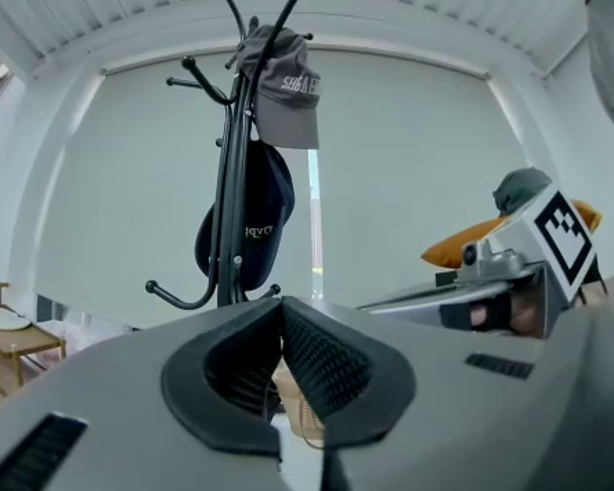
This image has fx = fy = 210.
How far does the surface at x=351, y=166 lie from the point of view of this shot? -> Around 100.6 cm.
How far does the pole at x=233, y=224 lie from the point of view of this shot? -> Around 27.5 cm.
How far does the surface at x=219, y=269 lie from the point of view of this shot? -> Around 27.3 cm.
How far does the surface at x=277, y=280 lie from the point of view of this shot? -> Around 90.8 cm.
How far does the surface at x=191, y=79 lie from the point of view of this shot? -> Around 98.1 cm.
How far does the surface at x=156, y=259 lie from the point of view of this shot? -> Around 86.0 cm.
